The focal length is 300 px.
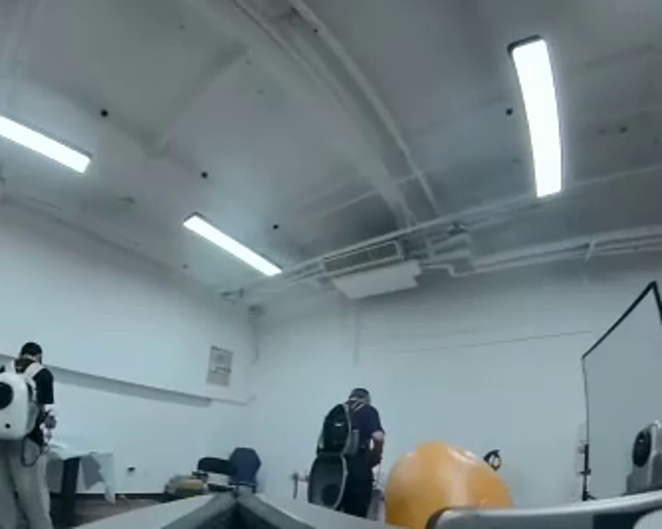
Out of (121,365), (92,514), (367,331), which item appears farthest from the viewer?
(367,331)

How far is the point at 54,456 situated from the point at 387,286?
155.26 inches

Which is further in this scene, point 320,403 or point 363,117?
point 320,403

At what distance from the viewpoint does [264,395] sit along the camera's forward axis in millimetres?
4263

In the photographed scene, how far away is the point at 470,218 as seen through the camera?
337.0 centimetres

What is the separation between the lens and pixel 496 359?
10.409 feet

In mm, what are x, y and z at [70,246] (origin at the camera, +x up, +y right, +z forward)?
(407, -3009, 2745)

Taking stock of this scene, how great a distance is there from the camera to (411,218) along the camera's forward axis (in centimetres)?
345.2

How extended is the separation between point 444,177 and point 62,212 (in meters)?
4.166

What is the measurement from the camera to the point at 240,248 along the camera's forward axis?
9.878ft

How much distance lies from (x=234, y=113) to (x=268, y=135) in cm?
36.0

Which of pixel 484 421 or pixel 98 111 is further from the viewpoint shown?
pixel 484 421

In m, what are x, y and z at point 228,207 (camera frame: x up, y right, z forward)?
(0.703, -1.136, 3.392)

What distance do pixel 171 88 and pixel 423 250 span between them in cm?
291.5

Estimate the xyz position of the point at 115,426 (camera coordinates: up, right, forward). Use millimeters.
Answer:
(-1866, -2493, 2541)

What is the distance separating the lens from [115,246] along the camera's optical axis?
10.723 feet

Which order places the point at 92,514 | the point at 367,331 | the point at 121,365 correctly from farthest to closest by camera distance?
the point at 367,331 → the point at 121,365 → the point at 92,514

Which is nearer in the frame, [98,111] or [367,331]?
[98,111]

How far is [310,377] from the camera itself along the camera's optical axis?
408.5cm

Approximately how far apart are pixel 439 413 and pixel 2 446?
13.494 feet

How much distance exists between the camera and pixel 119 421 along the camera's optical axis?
102.82 inches

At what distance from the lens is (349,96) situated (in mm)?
2503

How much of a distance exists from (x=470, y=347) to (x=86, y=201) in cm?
472.8
